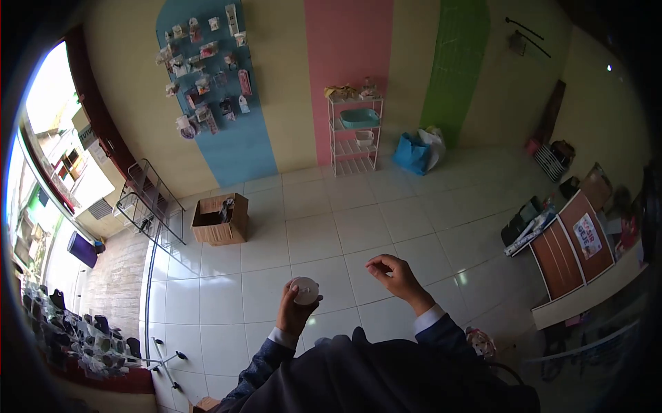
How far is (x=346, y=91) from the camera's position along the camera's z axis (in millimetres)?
1336

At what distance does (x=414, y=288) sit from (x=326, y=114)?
1.65 meters

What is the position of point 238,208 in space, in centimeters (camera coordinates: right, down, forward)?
(-70.3, -3.9, 147.4)

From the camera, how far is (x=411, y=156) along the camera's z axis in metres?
1.82

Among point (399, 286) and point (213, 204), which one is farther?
point (213, 204)

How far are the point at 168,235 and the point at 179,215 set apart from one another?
9.12 inches

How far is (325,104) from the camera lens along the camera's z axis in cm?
159.3

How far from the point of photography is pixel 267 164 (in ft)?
6.13

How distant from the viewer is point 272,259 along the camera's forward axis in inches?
59.93

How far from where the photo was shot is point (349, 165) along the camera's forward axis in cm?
207.7

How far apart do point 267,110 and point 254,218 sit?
900 mm

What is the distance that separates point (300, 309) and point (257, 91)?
146.9 centimetres

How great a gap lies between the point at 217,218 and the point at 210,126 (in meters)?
0.74

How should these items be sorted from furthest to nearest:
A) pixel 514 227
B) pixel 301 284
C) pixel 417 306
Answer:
pixel 514 227, pixel 301 284, pixel 417 306

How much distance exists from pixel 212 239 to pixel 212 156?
2.563 ft

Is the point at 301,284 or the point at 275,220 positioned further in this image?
the point at 275,220

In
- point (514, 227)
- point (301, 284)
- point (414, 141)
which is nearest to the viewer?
point (301, 284)

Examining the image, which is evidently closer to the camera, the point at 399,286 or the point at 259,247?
the point at 399,286

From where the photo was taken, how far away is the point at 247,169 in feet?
5.99

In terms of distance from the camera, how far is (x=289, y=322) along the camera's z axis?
379mm

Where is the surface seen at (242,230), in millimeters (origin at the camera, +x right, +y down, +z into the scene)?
(-709, 135, 1570)

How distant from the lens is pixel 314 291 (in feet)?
1.39

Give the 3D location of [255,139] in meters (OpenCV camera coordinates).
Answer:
(-0.641, -0.619, 1.607)
